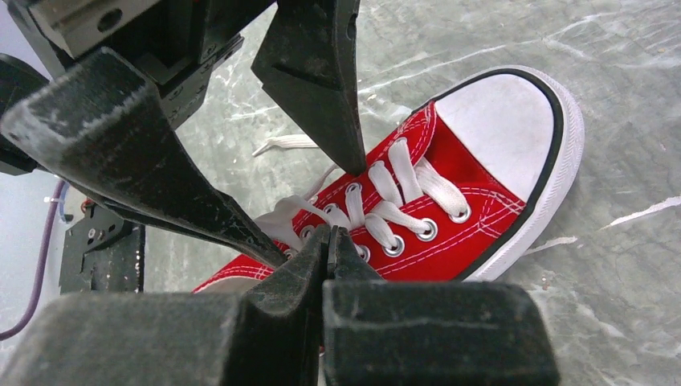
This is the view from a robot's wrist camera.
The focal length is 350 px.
**Does the white toe cap at column 495, row 112 fit in 0.02 meters of space side to side?**
No.

**Estimate how far the white toe cap at column 495, row 112 lies from the shoe at column 446, row 211 in the physical scene. Measure in m.**
0.049 meters.

